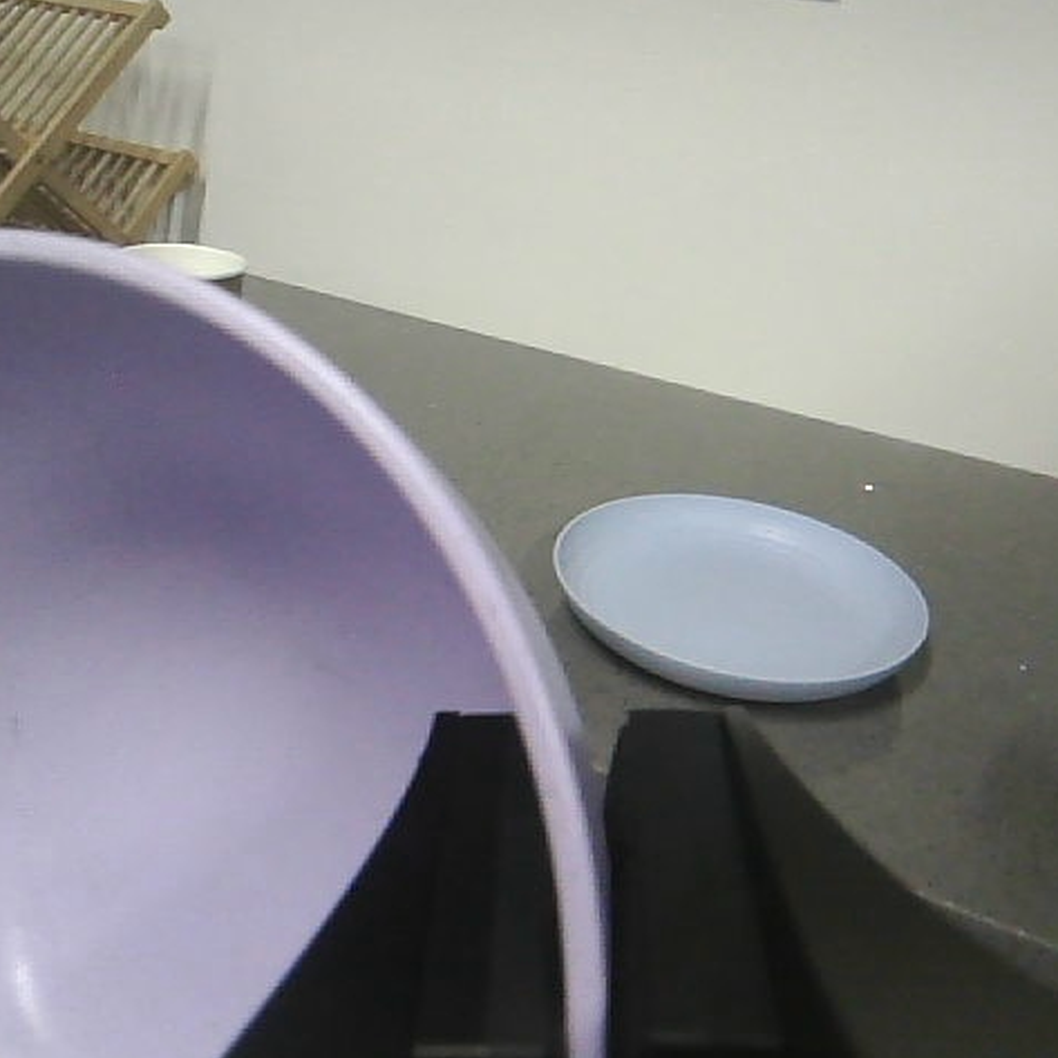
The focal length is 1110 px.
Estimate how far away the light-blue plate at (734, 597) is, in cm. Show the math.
Real size: about 21.6 cm
Endpoints: (556, 562), (925, 636)
Size in the image = sqrt((925 - 556)^2 + (636 - 562)^2) = 376 px
Depth = focal length * real size / size in the image = 1110 * 21.6 / 376 = 63.8 cm
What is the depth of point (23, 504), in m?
0.149
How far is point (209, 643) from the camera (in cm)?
15.9
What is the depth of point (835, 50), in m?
0.948
